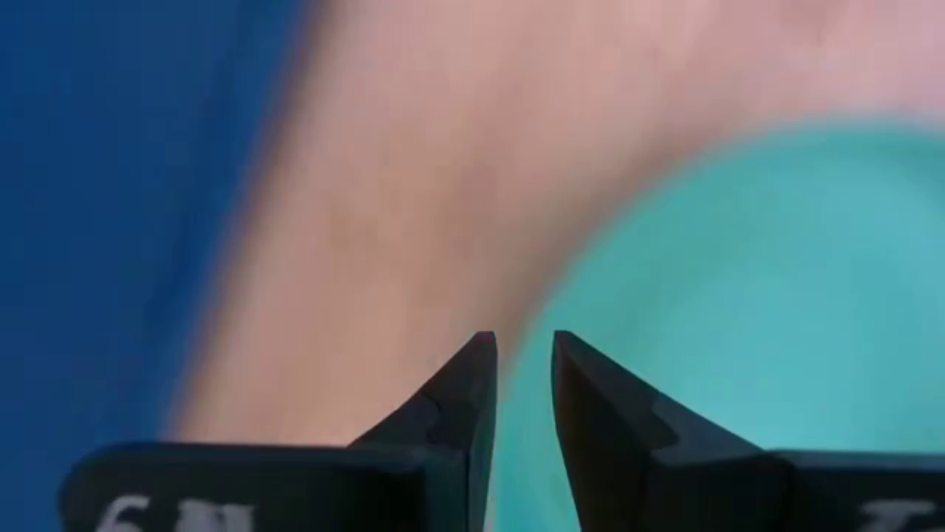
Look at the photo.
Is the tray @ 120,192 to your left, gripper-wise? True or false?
true
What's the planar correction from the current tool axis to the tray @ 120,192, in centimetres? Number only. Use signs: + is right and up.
(-13.6, 2.5)
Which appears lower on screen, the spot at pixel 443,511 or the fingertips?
the spot at pixel 443,511
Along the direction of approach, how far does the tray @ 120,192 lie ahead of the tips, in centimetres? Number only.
6.9
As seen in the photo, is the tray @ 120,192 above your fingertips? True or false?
true
